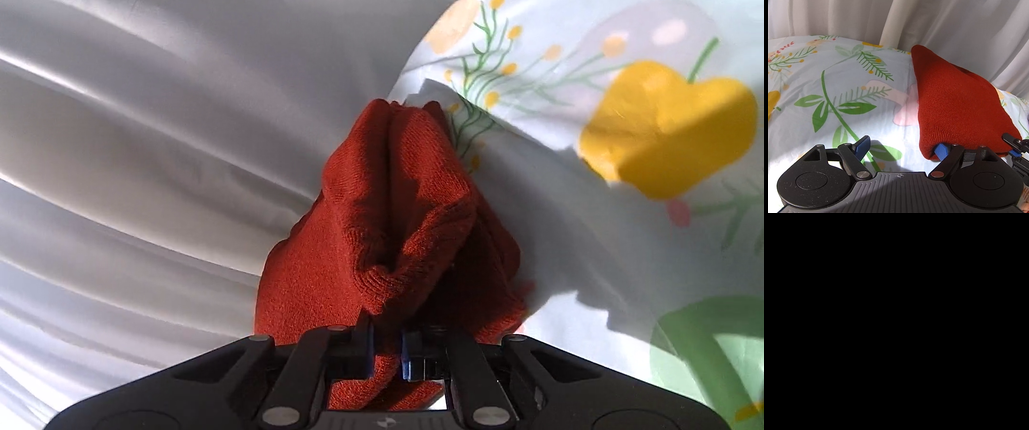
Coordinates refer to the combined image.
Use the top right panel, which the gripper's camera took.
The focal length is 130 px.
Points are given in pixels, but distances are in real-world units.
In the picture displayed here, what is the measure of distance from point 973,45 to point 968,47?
22mm

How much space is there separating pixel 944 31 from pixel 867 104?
31.4 centimetres

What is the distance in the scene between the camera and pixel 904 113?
0.20 meters

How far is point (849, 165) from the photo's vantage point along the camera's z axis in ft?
0.22

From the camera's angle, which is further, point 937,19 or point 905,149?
point 937,19

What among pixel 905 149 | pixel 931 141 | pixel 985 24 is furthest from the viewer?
pixel 985 24

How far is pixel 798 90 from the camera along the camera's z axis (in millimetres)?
174

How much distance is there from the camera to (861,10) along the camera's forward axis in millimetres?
261

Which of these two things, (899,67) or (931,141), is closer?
(931,141)

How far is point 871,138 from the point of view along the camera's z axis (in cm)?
16.4

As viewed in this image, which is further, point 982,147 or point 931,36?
point 931,36

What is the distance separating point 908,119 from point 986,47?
0.38 m

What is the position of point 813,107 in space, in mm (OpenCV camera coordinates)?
(-134, 1, 166)

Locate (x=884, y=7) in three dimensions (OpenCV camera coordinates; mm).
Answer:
(-39, -261, 257)

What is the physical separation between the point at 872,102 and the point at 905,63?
0.14 m

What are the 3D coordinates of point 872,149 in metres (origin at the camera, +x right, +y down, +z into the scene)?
(-0.034, 0.055, 0.154)

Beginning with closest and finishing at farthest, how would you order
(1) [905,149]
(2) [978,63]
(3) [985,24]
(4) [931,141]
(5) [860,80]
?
(4) [931,141]
(1) [905,149]
(5) [860,80]
(3) [985,24]
(2) [978,63]

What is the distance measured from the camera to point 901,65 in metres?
0.28

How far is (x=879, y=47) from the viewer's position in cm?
31.7

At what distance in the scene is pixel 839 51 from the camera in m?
0.26

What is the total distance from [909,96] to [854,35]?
269mm

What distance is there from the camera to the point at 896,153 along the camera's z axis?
158 mm

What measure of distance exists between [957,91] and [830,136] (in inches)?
7.37
